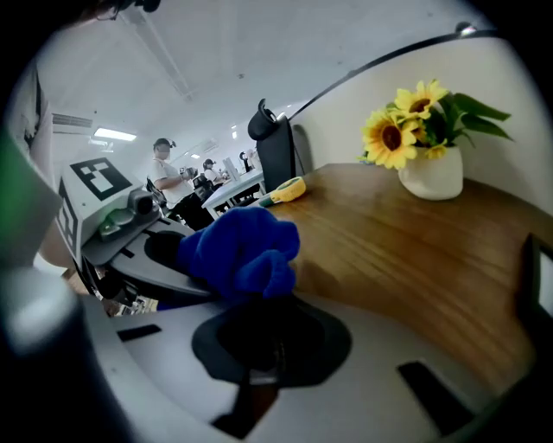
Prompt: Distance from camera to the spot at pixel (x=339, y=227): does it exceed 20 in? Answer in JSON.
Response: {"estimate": false}

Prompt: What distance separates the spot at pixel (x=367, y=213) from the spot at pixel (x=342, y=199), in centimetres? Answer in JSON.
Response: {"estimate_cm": 7.2}

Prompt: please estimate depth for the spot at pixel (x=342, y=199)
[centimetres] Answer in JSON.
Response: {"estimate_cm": 24.2}

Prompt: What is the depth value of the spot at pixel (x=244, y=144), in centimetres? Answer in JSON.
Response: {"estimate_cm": 369.5}

